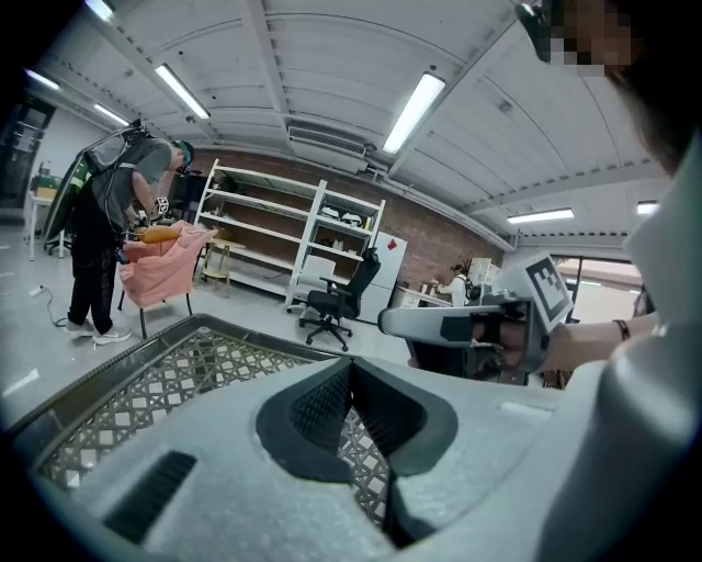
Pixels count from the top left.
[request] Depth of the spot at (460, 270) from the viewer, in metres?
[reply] roughly 3.552m
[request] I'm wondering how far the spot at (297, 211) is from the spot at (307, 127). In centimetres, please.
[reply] roughly 140.0cm
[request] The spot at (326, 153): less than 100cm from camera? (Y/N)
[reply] N
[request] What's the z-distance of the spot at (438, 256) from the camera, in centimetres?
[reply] roughly 352.9cm
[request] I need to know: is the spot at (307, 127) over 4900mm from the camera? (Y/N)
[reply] N
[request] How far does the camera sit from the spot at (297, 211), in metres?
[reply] roughly 2.422m
